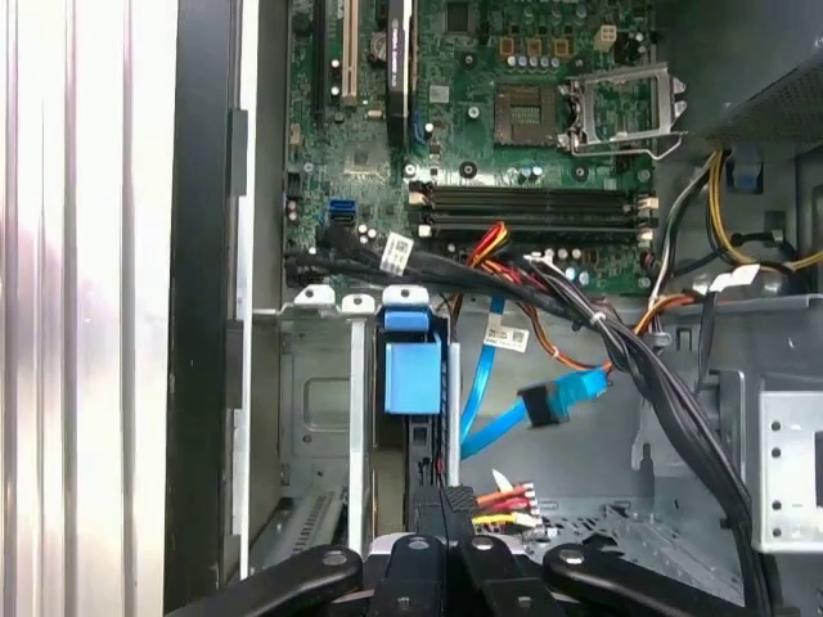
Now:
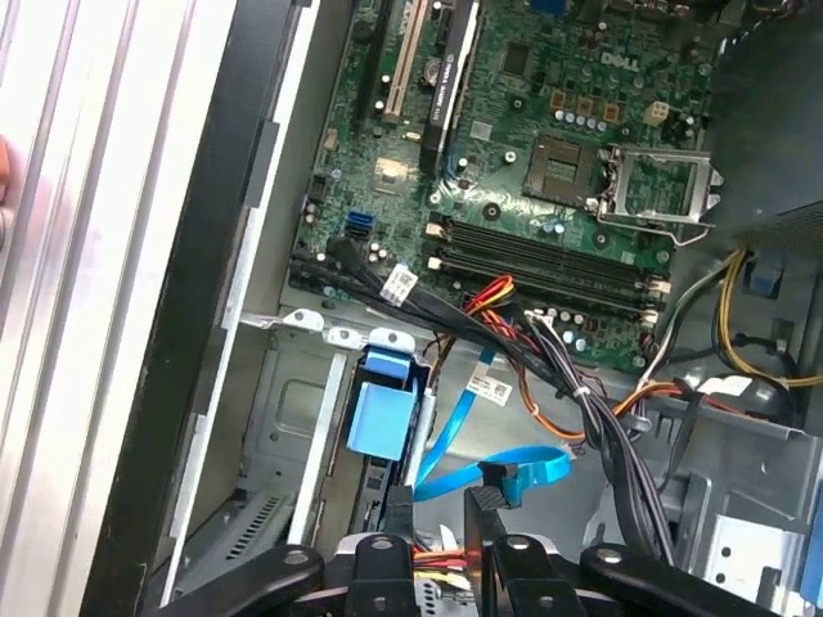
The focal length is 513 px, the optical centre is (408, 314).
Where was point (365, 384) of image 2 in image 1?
[389, 346]
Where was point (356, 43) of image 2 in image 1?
[298, 36]
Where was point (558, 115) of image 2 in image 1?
[511, 61]
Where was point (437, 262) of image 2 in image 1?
[427, 229]
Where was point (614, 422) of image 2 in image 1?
[635, 340]
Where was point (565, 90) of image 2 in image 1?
[511, 36]
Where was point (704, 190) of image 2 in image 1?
[669, 100]
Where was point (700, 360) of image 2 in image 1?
[703, 267]
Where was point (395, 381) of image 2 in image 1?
[417, 335]
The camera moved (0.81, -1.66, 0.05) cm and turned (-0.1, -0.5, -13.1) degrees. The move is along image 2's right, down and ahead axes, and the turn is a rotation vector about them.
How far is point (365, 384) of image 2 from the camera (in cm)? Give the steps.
Match in image 1: (389, 346)
Lens distortion: small
Corrected for the turn = (389, 346) rotated by (0.1, 0.5, 13.1) degrees = (387, 340)
Disparity in y = 340 − 384 = -44 px
Pixels from centre = 340 − 314 = 26 px
Depth = (focal length × move down − pixels from centre × move ahead) / disparity = (513 × (-1.66) − 26 × 0.05) / (-44) = (-851.58 − 1.3) / (-44) = -852.88 / (-44) = 19.4 cm
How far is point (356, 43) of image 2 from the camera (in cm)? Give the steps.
Match in image 1: (298, 36)
Lens distortion: small
Corrected for the turn = (298, 36) rotated by (0.1, 0.5, 13.1) degrees = (368, 18)
Disparity in y = 18 − 43 = -25 px
Pixels from centre = 18 − 314 = -296 px
Depth = (focal length × move down − pixels from centre × move ahead) / disparity = (513 × (-1.66) − (-296) × 0.05) / (-25) = (-851.58 − (-14.8)) / (-25) = -836.78 / (-25) = 33.5 cm
